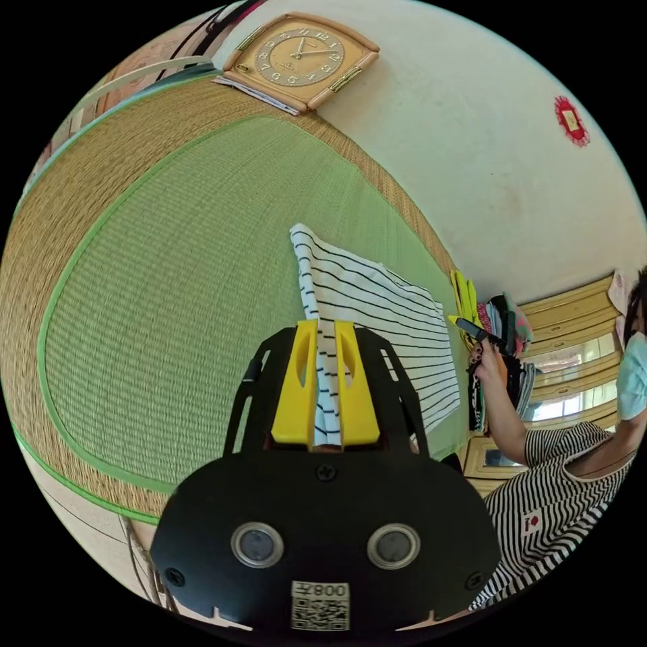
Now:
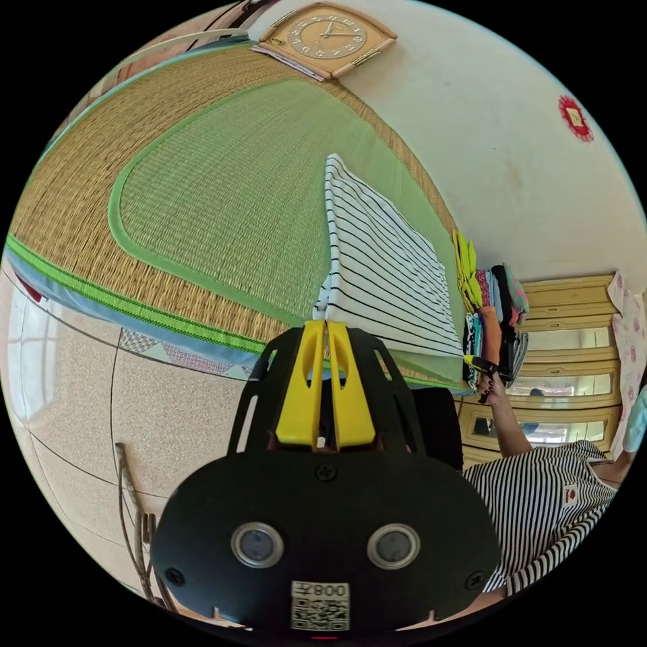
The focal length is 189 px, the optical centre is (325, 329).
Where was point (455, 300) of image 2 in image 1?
[458, 349]
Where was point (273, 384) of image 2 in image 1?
on the gripper
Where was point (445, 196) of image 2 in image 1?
[439, 232]
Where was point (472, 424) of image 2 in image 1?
[481, 457]
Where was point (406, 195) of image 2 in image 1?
[401, 251]
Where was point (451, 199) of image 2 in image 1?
[447, 234]
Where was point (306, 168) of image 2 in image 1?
[267, 261]
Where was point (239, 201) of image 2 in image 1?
[172, 358]
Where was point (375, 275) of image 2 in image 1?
hidden
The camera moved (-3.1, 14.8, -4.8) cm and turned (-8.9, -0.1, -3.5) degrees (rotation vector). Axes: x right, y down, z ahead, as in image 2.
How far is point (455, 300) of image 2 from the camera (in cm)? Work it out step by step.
Same point in image 1: (458, 349)
Lens distortion: too large to triangulate
Depth ≈ 70.6 cm
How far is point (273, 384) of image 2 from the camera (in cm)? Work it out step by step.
Same point in image 1: it moves with the camera, so can't triangulate
Depth ≈ 8.0 cm
